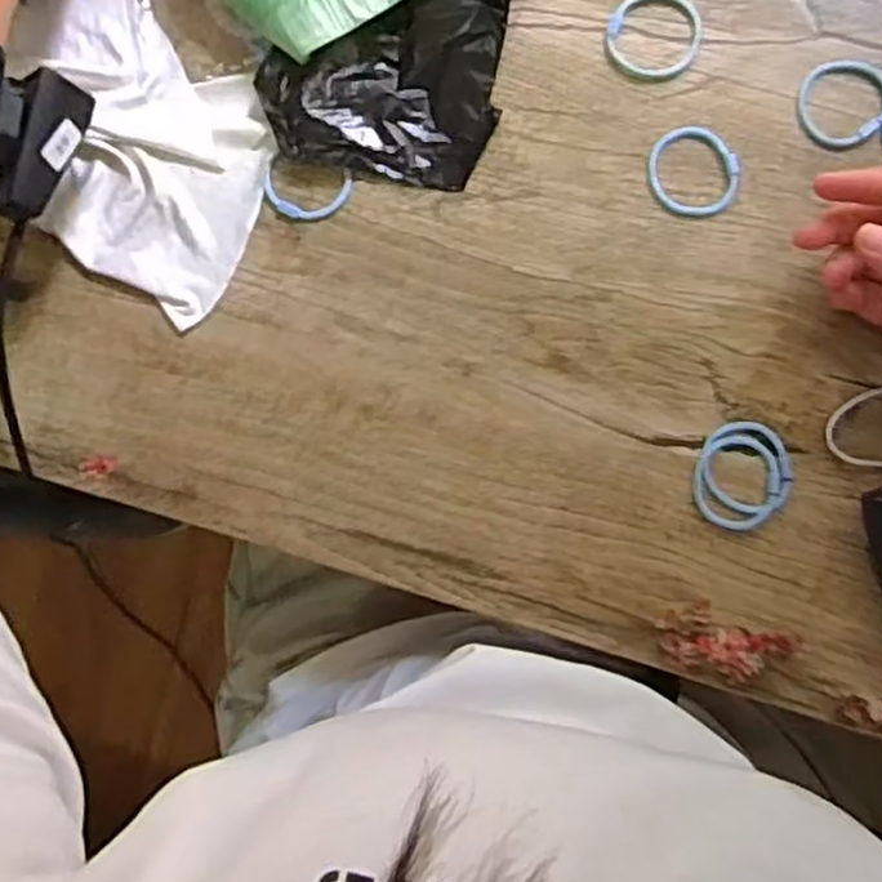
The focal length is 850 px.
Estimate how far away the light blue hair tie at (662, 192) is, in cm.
45.3
